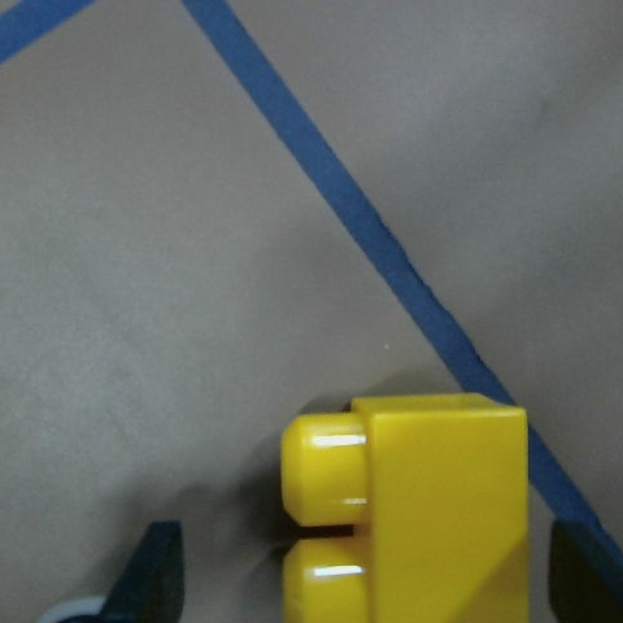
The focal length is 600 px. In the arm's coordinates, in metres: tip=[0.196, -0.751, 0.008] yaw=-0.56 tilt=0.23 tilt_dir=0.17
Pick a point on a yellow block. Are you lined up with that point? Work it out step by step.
Yellow block: pixel (426, 473)
Where the gripper would land: (370, 529)
Gap right in the image ≈ 0.009 m
Gap up in the image ≈ 0.020 m
Image right, in the arm's axes = (cos(yaw), sin(yaw)) = (cos(-0.56), sin(-0.56)) = (0.847, -0.531)
Image up, in the arm's axes = (-sin(yaw), cos(yaw)) = (0.531, 0.847)
Move = gap right · image right + gap up · image up = 0.009 · (0.847, -0.531) + 0.020 · (0.531, 0.847) = (0.018, 0.012) m
New position = tip + move = (0.196, -0.751) + (0.018, 0.012) = (0.214, -0.739) m
Length of the move = √(0.018² + 0.012²) = 0.022 m
Lined up (within 0.02 m)? 0.022 ≥ 0.02, so no
